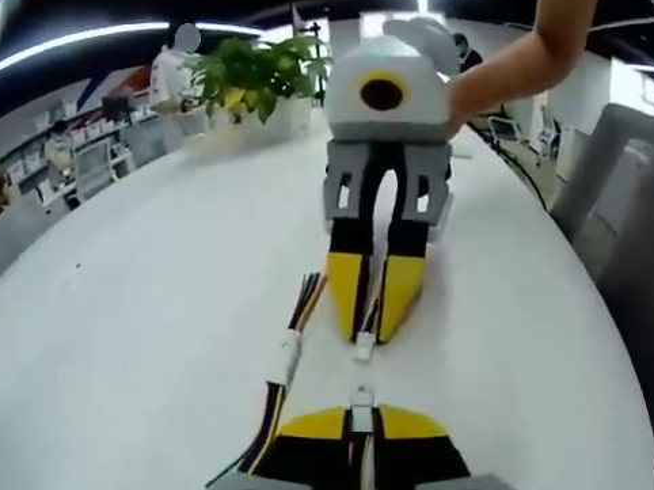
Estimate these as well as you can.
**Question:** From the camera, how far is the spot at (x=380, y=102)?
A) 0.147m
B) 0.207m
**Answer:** A) 0.147m

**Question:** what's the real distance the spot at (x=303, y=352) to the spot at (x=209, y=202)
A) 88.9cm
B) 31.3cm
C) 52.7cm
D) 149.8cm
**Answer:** B) 31.3cm

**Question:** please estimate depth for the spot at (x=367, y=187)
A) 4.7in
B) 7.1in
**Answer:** B) 7.1in

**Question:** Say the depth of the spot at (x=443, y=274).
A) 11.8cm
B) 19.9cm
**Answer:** B) 19.9cm

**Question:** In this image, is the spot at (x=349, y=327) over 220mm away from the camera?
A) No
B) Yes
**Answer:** A) No

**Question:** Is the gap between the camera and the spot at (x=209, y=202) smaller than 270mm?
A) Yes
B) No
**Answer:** B) No

